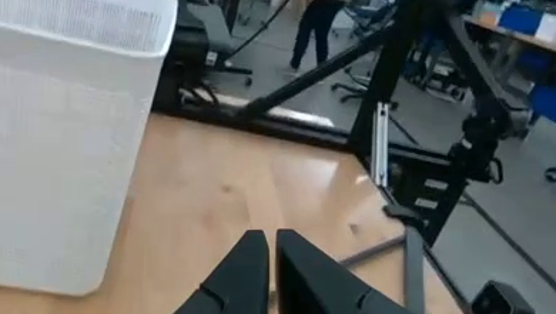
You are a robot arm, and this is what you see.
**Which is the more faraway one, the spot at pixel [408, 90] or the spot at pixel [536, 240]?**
The spot at pixel [408, 90].

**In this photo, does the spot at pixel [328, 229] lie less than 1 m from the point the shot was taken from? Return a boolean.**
True

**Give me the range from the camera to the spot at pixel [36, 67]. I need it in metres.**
0.27 m.

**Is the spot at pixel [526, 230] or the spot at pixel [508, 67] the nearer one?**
The spot at pixel [526, 230].

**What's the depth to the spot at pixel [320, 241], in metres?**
0.56 m.

